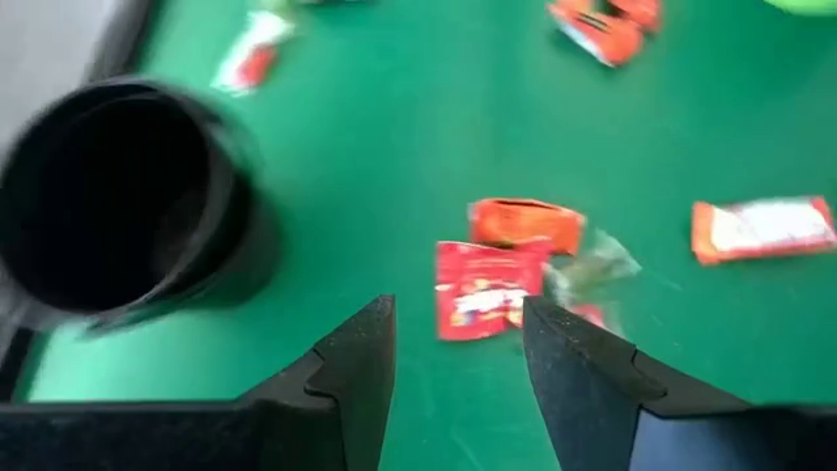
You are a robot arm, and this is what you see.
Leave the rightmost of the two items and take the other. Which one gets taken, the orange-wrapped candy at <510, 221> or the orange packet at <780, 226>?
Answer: the orange-wrapped candy
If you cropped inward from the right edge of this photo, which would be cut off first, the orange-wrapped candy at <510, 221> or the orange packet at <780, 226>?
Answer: the orange packet
